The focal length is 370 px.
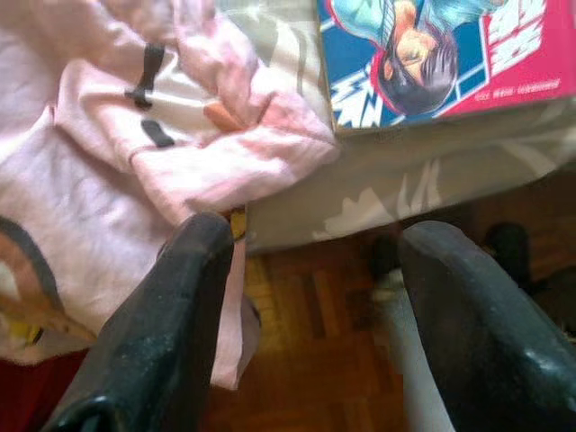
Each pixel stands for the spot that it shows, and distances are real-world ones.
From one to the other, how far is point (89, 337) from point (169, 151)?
0.139 metres

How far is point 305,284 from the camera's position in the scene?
86.2 centimetres

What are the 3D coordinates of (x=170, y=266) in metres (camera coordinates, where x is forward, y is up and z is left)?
(0.071, -0.009, 0.023)

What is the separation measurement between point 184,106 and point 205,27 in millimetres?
51

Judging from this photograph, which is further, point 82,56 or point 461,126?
point 461,126

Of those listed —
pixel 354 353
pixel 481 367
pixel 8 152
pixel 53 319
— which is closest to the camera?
pixel 481 367

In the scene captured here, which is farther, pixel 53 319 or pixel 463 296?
pixel 53 319

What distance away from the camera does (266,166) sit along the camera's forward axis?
213 mm

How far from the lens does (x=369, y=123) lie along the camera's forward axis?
0.713 ft

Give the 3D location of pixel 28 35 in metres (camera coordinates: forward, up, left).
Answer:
(0.198, 0.102, 0.144)

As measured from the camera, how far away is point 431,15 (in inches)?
8.37

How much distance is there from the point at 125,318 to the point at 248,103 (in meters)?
0.172

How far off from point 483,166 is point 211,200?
188 millimetres

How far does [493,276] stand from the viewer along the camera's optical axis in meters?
0.069

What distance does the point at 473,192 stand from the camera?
0.863 feet

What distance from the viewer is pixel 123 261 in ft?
0.734

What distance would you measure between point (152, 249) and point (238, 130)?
96 mm

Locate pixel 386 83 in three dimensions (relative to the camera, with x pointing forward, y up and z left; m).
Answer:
(0.217, 0.082, -0.059)

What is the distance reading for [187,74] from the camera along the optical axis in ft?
0.677

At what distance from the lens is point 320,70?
0.721ft

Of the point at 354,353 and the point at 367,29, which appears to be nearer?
the point at 367,29

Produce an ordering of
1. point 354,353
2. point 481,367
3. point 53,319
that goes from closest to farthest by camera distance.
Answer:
point 481,367, point 53,319, point 354,353

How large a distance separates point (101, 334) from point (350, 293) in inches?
32.27
